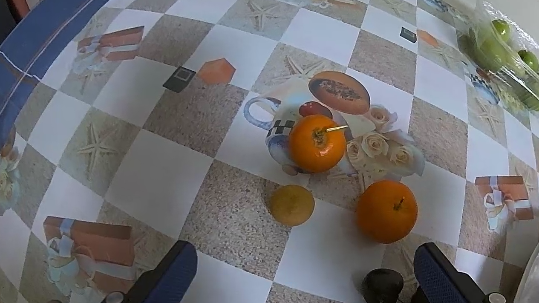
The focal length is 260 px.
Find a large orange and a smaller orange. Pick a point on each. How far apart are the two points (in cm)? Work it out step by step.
Large orange: at (386, 211), depth ≈ 14.7 cm
Smaller orange: at (318, 143), depth ≈ 15.7 cm
Gap across the image ≈ 5.7 cm
Depth gap = 15.7 - 14.7 = 1.0 cm
Total distance = √(gap across the image² + depth gap²) = √(5.7² + 1.0²) = 5.8 cm
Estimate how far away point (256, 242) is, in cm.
15.9
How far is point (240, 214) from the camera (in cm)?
16.4
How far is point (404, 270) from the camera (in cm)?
16.7
